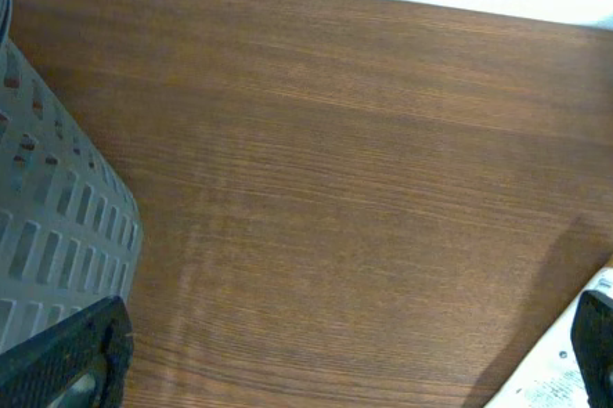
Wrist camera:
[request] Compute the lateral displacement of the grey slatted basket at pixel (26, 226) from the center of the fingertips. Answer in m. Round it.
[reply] 0.16 m left
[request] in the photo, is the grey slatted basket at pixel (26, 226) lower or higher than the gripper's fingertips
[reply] higher
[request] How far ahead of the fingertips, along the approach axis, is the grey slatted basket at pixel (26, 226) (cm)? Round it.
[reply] 11 cm
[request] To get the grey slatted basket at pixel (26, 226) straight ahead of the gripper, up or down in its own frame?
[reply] down
